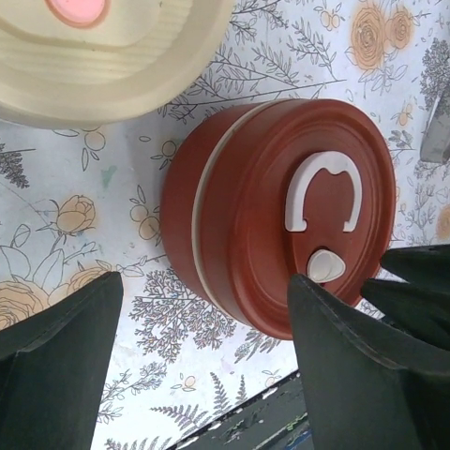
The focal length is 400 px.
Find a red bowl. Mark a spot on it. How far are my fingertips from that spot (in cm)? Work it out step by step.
Where the fingertips would meet: at (205, 280), depth ~ 14.9 cm
Red bowl: at (279, 206), depth ~ 17.2 cm
Forward = object depth - fingertip depth = 17.2 - 14.9 = 2.3 cm
Right of the fingertips ~ 3.1 cm
Down from the fingertips ~ -2.8 cm
Distance = sqrt(forward**2 + right**2 + down**2) = sqrt(2.3**2 + 3.1**2 + (-2.8)**2) = 4.8 cm
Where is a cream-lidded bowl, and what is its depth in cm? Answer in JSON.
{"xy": [27, 56], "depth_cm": 10.8}
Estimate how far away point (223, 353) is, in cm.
25.7
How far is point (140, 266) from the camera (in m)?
0.210
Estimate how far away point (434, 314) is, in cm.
14.6
